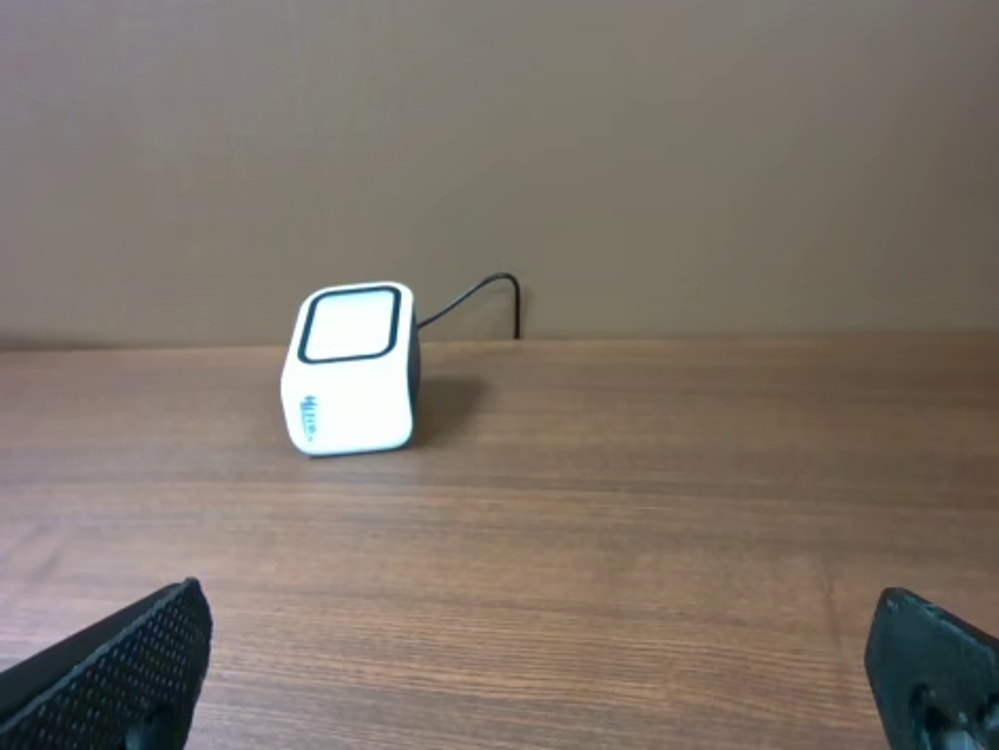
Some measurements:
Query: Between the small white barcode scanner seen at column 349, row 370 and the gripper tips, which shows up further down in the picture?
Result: The gripper tips.
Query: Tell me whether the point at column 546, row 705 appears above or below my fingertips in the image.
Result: Below.
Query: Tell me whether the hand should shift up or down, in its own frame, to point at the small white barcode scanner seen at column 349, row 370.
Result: Down.
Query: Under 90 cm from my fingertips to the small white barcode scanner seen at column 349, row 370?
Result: Yes.
